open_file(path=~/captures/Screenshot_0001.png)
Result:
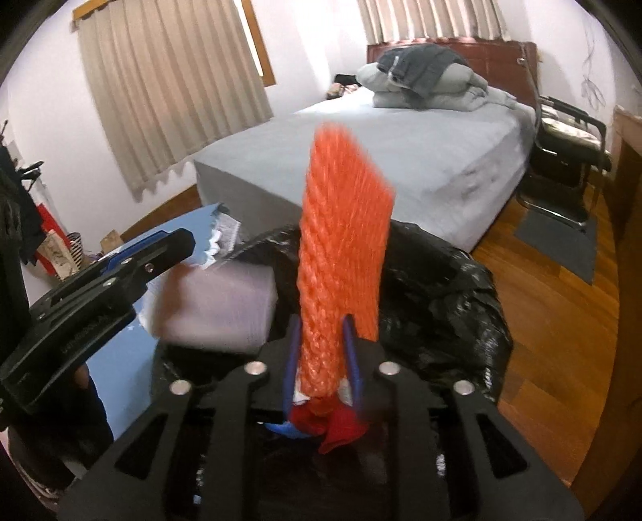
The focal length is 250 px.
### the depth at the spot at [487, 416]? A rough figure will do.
~5 cm

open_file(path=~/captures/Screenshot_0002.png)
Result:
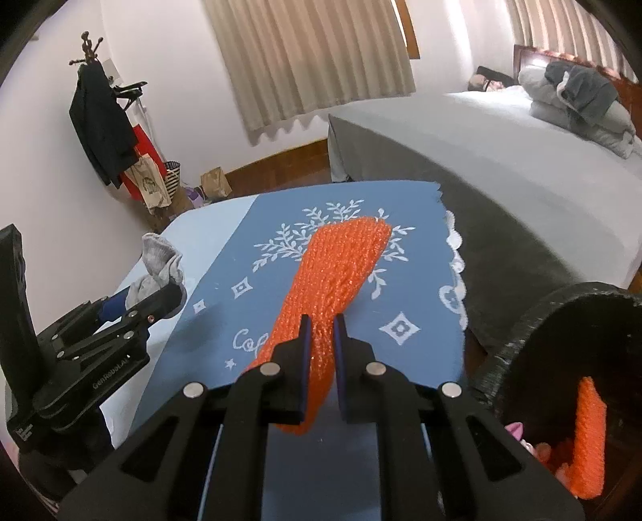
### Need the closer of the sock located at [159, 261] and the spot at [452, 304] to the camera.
The sock located at [159, 261]

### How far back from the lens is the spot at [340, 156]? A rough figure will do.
~152 cm

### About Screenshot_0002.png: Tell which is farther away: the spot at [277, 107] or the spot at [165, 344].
The spot at [277, 107]

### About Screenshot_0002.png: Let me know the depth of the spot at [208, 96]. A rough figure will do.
~148 cm

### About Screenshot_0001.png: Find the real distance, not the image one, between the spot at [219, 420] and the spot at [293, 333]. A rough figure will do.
~5 cm

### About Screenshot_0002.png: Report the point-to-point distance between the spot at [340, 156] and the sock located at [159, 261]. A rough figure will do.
~156 cm

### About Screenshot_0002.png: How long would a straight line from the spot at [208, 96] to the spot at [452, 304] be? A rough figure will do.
~215 cm

